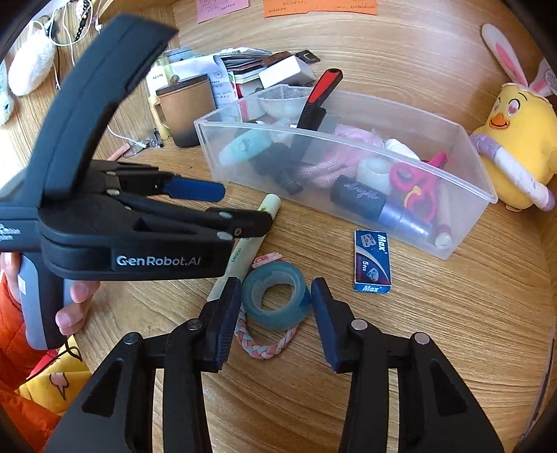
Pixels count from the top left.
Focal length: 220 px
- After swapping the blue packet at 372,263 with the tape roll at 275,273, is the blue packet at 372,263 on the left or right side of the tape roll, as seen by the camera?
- Left.
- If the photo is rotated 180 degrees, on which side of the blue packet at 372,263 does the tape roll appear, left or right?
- Right.
